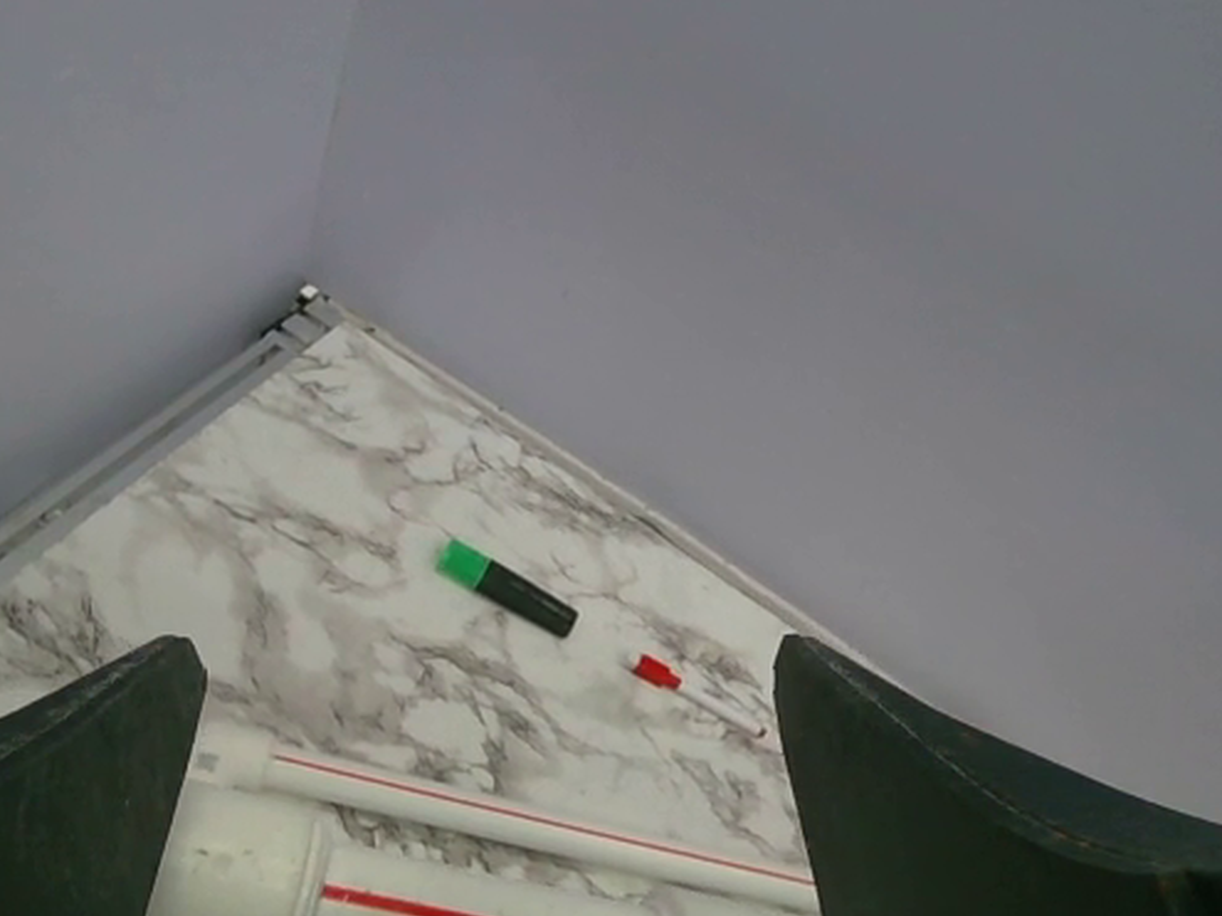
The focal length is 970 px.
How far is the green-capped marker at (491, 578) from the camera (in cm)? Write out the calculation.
Actual size ≈ 10.5 cm
Edge pixels: (442, 552), (574, 624)
Size in pixels = √((574 - 442)² + (624 - 552)²) = 150 px
Depth = focal length × actual size / size in pixels = 970 × 10.5 / 150 = 67.9 cm
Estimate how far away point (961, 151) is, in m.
0.517
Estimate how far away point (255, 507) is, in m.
0.660
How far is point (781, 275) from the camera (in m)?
0.613
